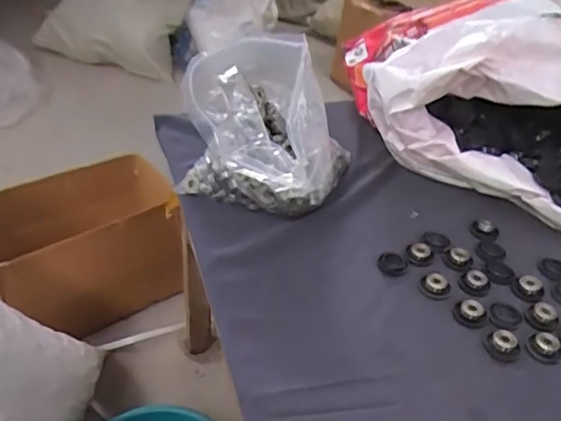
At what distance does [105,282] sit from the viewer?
41.25 inches

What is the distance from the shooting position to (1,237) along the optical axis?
3.849ft

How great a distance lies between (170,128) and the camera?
78.6cm

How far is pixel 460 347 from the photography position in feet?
1.736

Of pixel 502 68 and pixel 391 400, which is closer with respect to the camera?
pixel 391 400

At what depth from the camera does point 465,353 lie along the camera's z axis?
52.4cm

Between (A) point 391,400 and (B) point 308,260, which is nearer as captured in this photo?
(A) point 391,400

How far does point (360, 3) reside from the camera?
2354mm

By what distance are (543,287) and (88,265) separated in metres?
0.750

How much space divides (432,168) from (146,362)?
65.6cm

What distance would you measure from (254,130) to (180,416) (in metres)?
0.482

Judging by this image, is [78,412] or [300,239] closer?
[300,239]

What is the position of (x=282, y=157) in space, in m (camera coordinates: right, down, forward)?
(0.002, -0.062, 0.649)

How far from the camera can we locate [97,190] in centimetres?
119.8

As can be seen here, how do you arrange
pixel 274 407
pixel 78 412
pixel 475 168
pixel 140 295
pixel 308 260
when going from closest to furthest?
pixel 274 407 → pixel 308 260 → pixel 475 168 → pixel 78 412 → pixel 140 295

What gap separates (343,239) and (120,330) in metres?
0.642

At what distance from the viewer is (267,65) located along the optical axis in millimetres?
698

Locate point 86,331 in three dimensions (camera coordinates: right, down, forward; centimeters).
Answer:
(-38.4, 24.0, 110.6)

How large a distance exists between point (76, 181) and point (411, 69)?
761mm

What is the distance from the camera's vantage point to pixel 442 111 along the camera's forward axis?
760mm

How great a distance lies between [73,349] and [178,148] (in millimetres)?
379

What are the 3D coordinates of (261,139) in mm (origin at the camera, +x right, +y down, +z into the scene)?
(-22, -83, 653)

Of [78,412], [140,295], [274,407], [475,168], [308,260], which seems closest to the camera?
[274,407]
